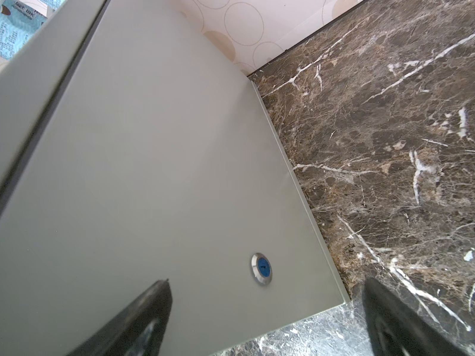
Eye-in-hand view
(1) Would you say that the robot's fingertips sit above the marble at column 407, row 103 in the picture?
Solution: No.
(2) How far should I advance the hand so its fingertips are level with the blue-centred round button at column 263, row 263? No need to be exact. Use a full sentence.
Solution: The forward distance from the fingertips along the gripper's pointing direction to the blue-centred round button at column 263, row 263 is 7 centimetres.
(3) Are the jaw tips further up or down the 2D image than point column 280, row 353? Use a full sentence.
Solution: The jaw tips are further up in the 2D image.
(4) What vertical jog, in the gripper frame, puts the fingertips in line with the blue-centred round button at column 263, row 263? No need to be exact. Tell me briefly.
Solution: It's 6 centimetres down.
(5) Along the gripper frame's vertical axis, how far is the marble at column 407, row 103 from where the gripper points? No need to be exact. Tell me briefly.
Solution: You'd move 4 centimetres up.
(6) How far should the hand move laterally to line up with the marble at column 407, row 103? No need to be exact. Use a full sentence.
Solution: The left/right gap between the gripper fingers and the marble at column 407, row 103 measures 22 centimetres to the right.
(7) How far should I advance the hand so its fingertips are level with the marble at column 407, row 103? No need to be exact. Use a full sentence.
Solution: Along the tool axis, the marble at column 407, row 103 sits beyond the tool tip by 25 centimetres.
